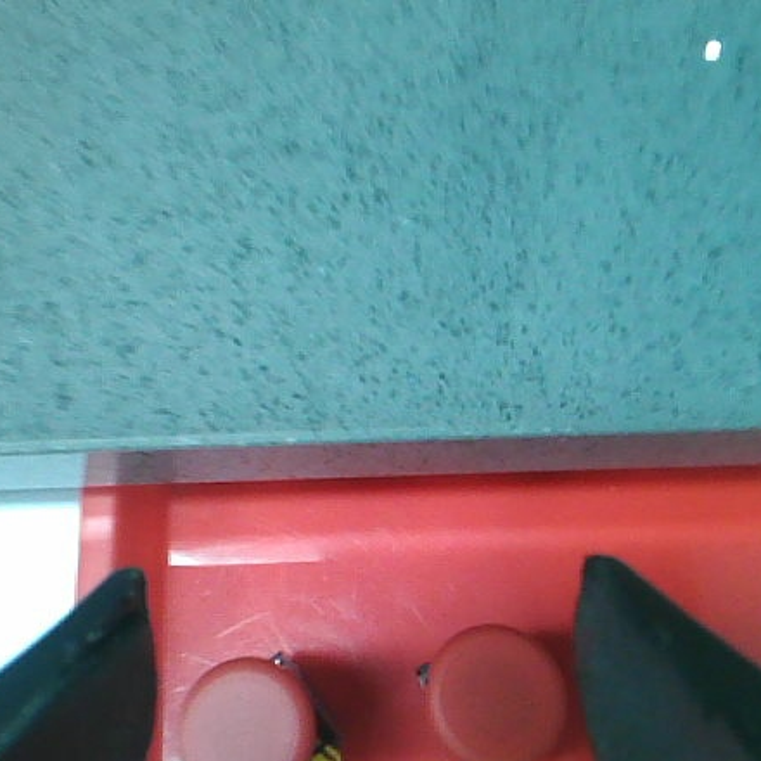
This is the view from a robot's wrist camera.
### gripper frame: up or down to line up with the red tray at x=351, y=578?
down

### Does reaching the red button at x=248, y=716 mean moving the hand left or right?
left

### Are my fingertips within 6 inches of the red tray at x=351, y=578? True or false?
false

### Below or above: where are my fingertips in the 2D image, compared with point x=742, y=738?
above

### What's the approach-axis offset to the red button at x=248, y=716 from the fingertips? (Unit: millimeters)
89

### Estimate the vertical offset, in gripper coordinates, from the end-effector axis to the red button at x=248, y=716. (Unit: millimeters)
93 down

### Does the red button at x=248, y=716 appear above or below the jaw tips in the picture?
below

